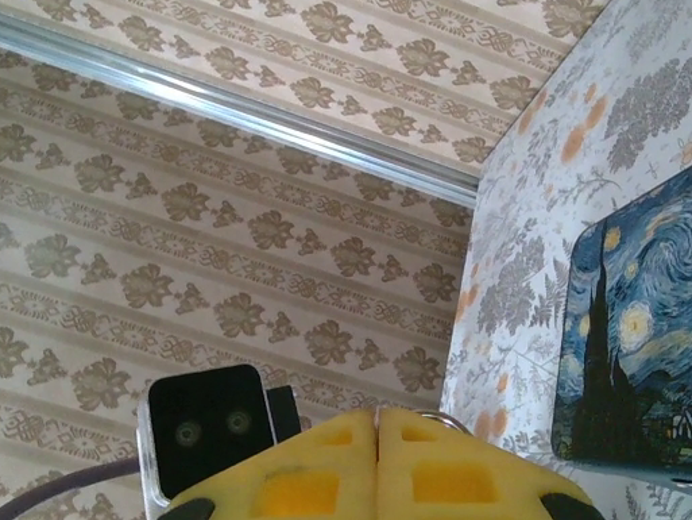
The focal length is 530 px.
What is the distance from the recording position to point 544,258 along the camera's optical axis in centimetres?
51.2

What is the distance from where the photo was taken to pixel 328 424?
3.34 inches

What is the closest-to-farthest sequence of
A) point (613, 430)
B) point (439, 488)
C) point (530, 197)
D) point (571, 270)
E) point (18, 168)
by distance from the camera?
point (439, 488) < point (613, 430) < point (571, 270) < point (530, 197) < point (18, 168)

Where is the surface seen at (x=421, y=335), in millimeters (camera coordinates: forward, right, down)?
(806, 116, 115)

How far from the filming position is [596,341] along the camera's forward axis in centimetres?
25.4

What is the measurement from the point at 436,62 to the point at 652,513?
0.58m

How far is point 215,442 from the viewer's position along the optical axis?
0.19 metres

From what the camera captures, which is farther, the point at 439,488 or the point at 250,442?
the point at 250,442

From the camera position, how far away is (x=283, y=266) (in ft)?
2.65

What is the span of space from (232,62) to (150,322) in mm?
405

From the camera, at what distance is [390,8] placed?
64.0 centimetres

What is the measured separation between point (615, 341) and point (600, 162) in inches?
10.69

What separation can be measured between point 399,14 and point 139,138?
0.46 meters

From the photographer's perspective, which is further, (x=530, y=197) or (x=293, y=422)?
(x=530, y=197)

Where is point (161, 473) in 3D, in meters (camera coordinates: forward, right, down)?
(0.178, -0.061, 0.070)

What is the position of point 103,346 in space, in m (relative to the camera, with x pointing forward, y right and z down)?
(0.721, -0.324, 0.115)

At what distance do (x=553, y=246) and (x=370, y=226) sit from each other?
39.5 centimetres

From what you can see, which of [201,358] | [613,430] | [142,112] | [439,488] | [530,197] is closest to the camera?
[439,488]

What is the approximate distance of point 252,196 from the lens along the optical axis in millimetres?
839

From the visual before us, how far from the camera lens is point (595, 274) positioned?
0.27m

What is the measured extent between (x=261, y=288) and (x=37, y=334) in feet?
0.98

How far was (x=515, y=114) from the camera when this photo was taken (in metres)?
0.74
